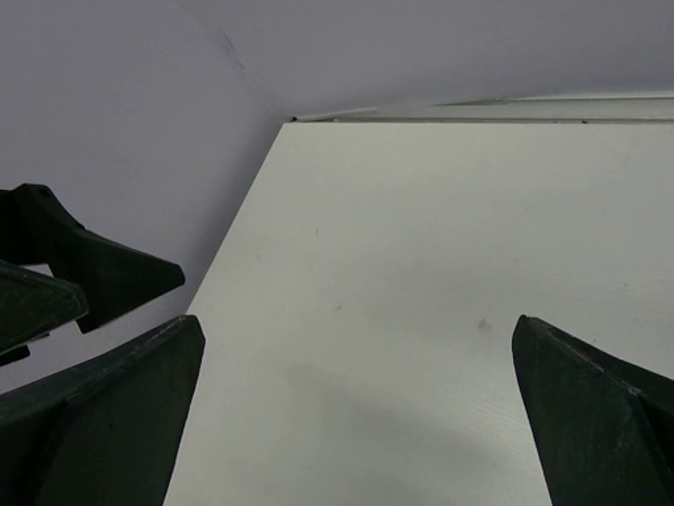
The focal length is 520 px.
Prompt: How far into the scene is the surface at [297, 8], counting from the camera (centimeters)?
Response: 66.9 cm

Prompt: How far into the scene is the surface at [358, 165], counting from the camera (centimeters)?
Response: 76.0 cm

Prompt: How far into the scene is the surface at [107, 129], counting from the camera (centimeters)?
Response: 73.7 cm

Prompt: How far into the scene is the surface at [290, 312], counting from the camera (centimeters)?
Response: 69.9 cm

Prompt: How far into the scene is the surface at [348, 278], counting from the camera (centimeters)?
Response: 66.9 cm

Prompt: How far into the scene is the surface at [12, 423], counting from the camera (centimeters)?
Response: 7.4 cm

